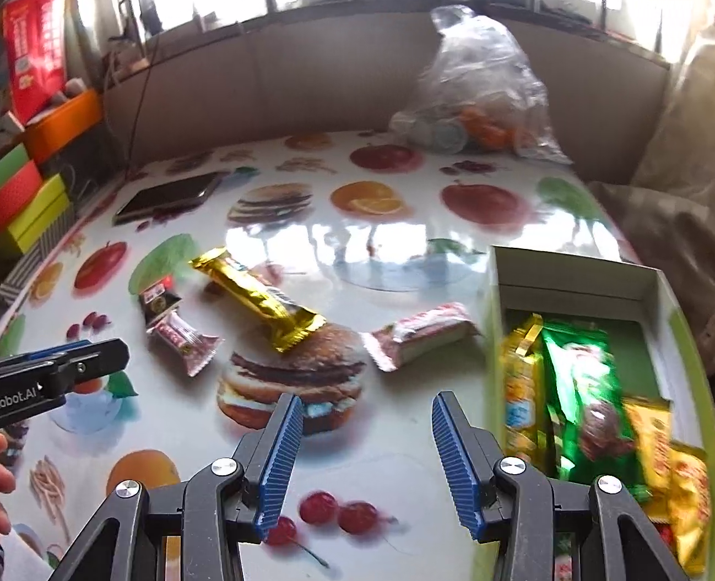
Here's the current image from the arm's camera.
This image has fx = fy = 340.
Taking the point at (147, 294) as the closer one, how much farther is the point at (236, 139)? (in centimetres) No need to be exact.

29 cm

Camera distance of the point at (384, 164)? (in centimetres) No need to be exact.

39 cm

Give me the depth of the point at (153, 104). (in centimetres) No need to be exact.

49 cm

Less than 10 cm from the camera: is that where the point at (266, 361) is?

No

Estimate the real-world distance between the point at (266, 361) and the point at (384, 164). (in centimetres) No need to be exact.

29 cm

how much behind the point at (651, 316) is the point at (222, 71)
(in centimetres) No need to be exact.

28 cm

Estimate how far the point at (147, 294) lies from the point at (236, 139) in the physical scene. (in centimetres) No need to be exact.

40 cm

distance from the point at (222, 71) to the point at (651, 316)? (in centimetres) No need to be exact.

67 cm

